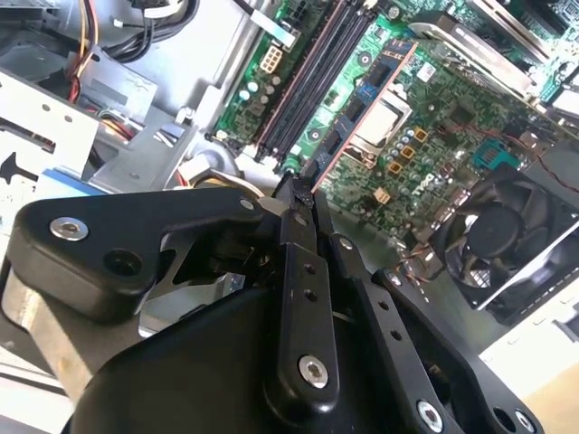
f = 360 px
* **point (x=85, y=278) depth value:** 6.3 cm
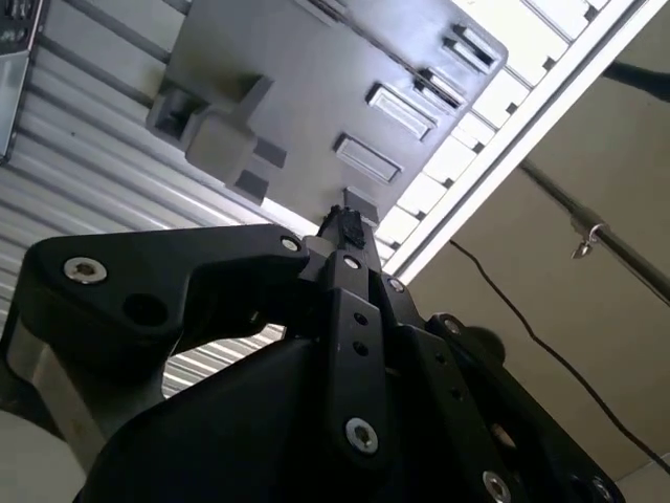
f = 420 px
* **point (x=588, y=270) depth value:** 141.8 cm
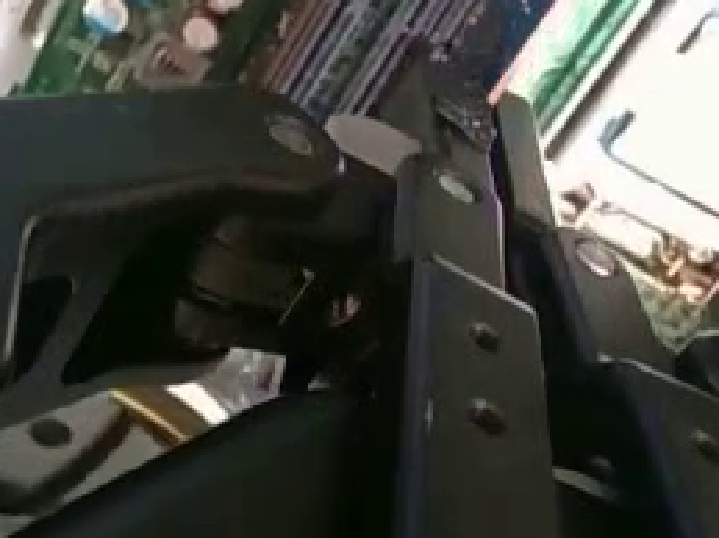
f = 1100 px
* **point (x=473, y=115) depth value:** 14.9 cm
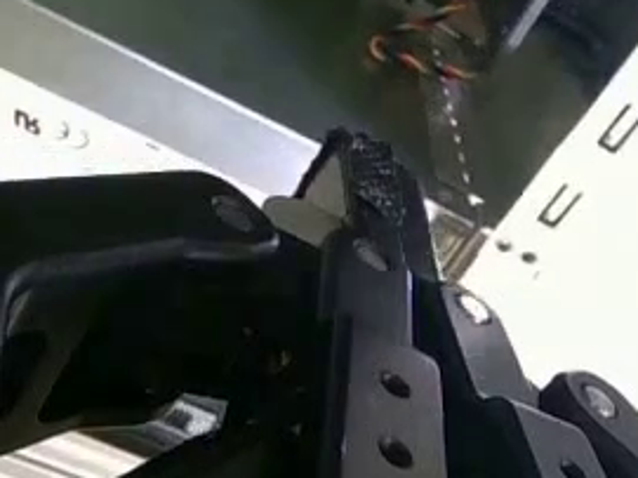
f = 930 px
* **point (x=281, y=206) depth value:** 13.3 cm
